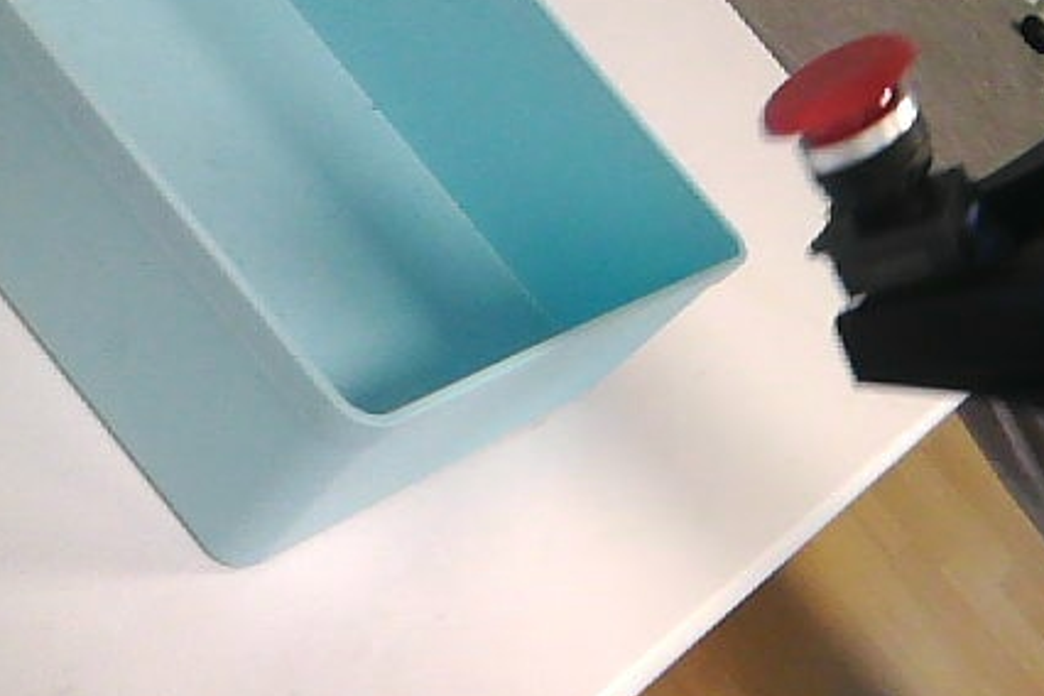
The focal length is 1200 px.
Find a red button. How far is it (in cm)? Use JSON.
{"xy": [841, 91], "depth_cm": 28.4}
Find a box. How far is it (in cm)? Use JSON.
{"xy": [319, 207], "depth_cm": 48.0}
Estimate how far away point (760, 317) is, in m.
0.634
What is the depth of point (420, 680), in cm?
39.9
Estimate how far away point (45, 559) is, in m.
0.347
